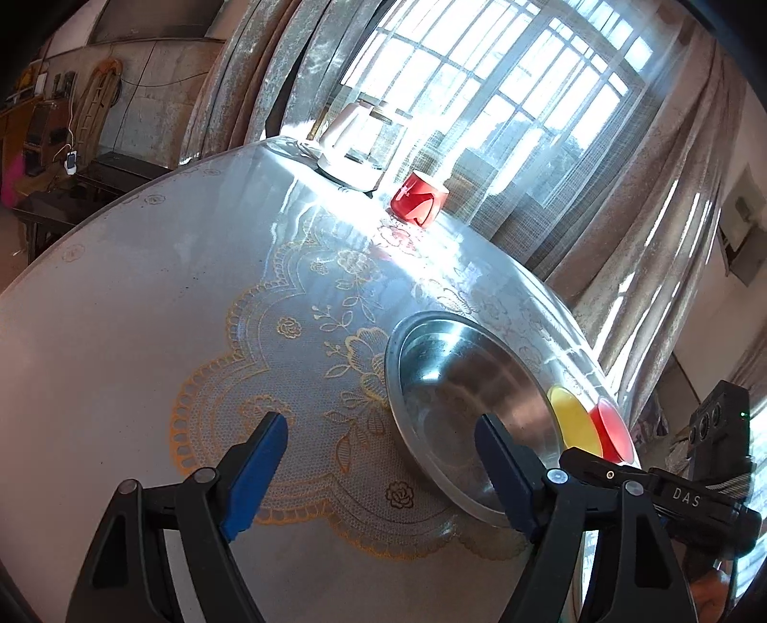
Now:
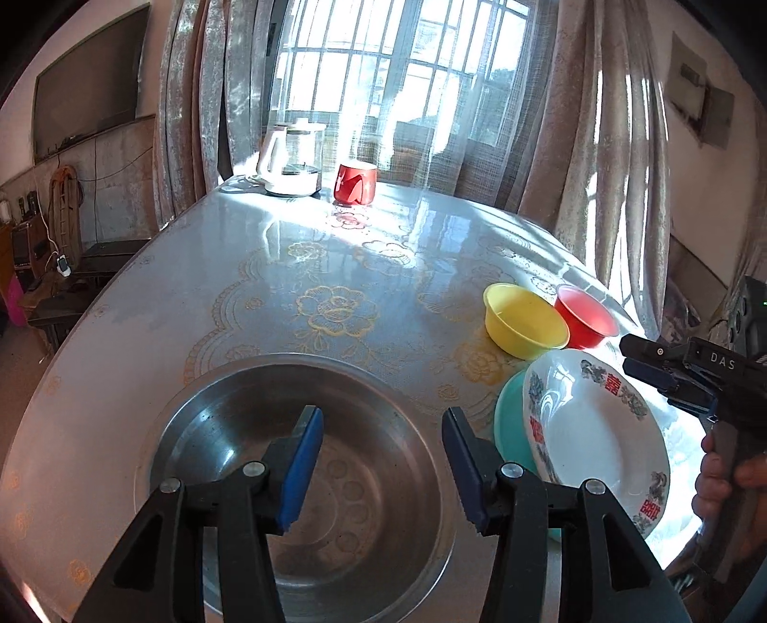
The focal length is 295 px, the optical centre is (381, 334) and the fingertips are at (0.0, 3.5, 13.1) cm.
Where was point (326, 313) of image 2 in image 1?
[381, 374]
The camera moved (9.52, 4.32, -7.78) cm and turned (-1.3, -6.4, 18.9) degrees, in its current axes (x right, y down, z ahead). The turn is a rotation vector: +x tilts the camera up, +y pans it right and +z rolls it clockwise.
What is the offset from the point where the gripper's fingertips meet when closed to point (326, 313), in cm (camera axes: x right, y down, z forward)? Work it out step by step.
Match in image 1: (381, 374)
Lens distortion: small
With the camera's turn undone = (381, 374) rotated by (1.3, 6.4, -18.9) degrees = (425, 360)
Shift in x = 425 - 326 = 99 px
Pixels from centre = 425 - 381 = 44 px
Depth = (focal length · move right - pixels from centre · move ahead) / shift = (295 · 9.52 - 44 · (-7.78)) / 99 = (2808.4 - (-342.32)) / 99 = 3150.72 / 99 = 31.8 cm
Right of the camera ≈ -6.0 cm
Down from the camera ≈ -2.4 cm
From the fingertips = (right, down, depth) - fingertips = (-6.0, -2.4, 31.8) - (0.0, 3.5, 13.1) = (-6.0, -5.9, 18.7) cm
If I closed now, would that point be between the fingertips? no
